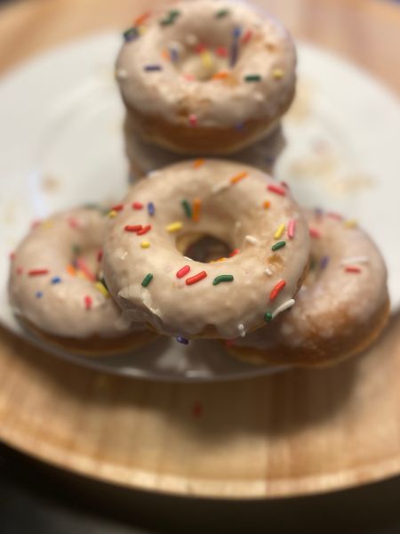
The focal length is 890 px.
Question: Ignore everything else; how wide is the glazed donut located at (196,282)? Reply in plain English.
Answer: The glazed donut located at (196,282): about 7.5 cm.

